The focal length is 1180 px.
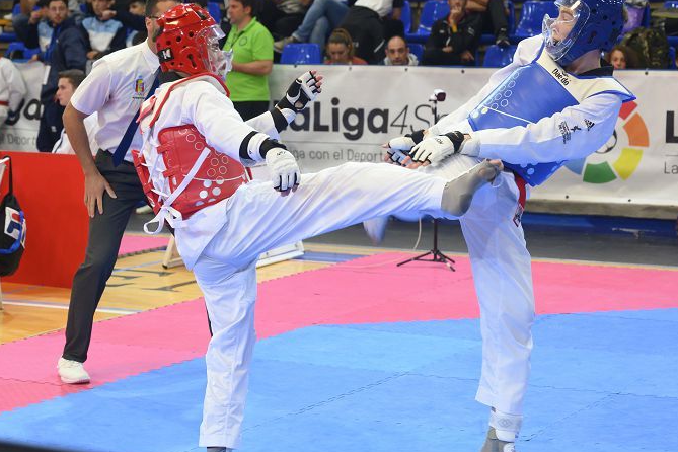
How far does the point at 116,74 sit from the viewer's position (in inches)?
247

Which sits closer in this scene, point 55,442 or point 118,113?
point 55,442

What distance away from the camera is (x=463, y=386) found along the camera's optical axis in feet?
20.8

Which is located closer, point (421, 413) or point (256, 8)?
point (421, 413)

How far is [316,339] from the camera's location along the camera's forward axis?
741 cm

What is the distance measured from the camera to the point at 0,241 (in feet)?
26.1

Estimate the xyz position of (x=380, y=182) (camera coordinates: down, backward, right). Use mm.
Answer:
(-154, -4242, 149)

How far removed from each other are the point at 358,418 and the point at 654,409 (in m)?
1.47

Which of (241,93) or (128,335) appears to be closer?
(128,335)

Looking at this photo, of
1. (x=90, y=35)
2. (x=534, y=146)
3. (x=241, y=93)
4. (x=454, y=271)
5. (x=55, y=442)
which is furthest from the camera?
(x=90, y=35)

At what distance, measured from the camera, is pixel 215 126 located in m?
4.30

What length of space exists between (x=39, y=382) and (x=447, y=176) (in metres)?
3.09

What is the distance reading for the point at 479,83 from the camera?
37.3 ft

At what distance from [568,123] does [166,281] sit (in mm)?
5388

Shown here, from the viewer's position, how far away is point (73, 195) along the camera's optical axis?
8.82m

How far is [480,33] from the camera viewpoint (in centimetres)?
1269

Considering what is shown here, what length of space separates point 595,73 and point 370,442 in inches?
76.0

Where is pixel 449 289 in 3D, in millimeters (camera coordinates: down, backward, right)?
(477, -8914, 832)

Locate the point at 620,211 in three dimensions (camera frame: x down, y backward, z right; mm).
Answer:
(-140, -11232, 2687)

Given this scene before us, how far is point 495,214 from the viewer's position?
460cm

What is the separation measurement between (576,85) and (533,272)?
5.02 m

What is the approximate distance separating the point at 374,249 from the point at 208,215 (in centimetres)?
627

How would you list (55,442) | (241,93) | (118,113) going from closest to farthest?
1. (55,442)
2. (118,113)
3. (241,93)
